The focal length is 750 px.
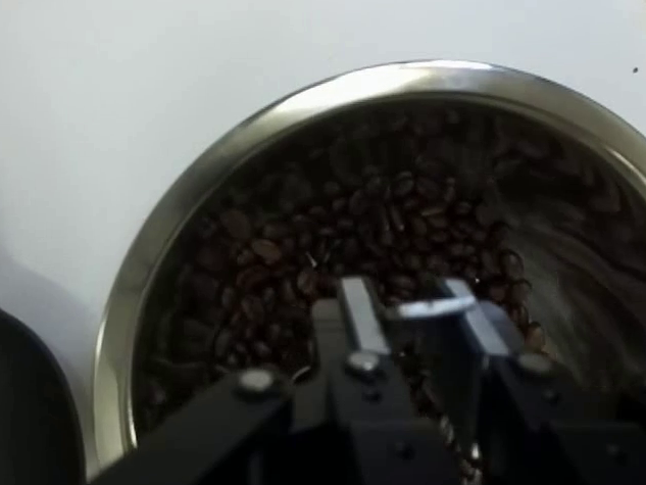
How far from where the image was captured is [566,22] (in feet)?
0.97

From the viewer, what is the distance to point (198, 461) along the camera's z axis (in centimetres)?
10.0

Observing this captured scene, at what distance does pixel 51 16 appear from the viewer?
267mm

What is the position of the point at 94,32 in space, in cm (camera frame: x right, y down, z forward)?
(-8.4, -7.7, 27.0)

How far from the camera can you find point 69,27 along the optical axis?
0.881ft

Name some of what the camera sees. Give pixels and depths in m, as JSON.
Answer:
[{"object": "thin metal spoon", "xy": [428, 308], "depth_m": 0.162}]

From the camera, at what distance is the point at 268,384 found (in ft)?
0.39

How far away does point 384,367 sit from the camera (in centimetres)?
12.8

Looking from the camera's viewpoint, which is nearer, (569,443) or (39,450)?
(569,443)

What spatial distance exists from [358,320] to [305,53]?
0.524ft

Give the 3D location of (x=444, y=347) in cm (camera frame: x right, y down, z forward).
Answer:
(2.5, 2.2, 15.6)

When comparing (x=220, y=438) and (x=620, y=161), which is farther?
(x=620, y=161)

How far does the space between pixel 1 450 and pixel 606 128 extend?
0.22m

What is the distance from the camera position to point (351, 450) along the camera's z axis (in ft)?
0.34

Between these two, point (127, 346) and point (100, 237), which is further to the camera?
point (100, 237)

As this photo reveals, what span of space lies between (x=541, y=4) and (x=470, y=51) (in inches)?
1.26

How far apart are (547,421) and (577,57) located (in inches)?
8.65

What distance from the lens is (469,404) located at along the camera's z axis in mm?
141
